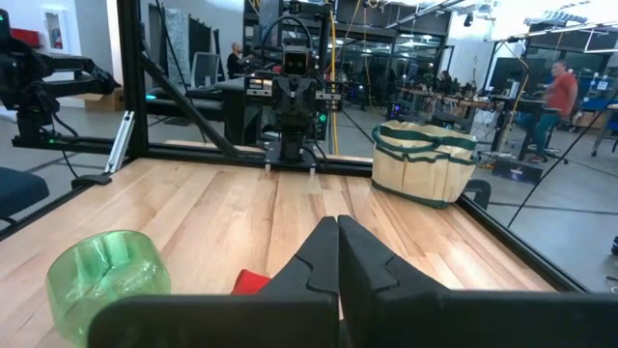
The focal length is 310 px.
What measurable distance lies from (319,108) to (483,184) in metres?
0.412

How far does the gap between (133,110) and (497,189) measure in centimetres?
383.0

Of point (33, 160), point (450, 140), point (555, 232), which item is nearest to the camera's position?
point (450, 140)

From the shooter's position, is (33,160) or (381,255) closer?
(381,255)

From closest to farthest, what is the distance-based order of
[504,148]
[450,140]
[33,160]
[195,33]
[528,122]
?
1. [450,140]
2. [33,160]
3. [528,122]
4. [504,148]
5. [195,33]

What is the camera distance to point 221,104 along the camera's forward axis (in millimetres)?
1216

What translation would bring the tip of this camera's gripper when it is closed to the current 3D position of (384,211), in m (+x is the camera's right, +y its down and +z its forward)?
(0.140, 0.049, 0.489)

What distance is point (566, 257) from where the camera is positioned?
88.31 inches

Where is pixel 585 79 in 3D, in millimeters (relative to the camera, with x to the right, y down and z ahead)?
(4607, -1584, 5096)

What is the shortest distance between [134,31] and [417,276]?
76.9 cm

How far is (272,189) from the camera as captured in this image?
0.639 meters

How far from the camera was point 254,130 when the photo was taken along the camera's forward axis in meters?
1.438

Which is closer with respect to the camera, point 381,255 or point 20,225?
point 381,255

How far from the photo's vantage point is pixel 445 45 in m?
5.409

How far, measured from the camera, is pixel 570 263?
217.7cm

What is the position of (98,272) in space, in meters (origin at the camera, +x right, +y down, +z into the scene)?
(-0.160, 0.074, 0.239)

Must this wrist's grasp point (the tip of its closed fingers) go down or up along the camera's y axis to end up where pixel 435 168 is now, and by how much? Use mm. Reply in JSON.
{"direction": "up", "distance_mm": 33}

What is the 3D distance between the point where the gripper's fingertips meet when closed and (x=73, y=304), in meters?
0.232

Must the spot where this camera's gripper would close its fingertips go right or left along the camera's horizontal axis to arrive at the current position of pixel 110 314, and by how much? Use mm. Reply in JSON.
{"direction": "left", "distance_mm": 32}

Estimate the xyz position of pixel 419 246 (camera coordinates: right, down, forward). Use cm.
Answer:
(17.7, 10.9, 48.6)

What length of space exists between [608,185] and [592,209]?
1.337 m

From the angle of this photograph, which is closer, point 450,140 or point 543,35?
point 450,140

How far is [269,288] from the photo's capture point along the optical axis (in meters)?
0.060

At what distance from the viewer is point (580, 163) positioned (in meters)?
5.102

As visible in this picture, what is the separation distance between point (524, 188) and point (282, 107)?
4.056 meters

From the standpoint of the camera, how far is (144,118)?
723 mm

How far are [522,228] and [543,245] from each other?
10.19 inches
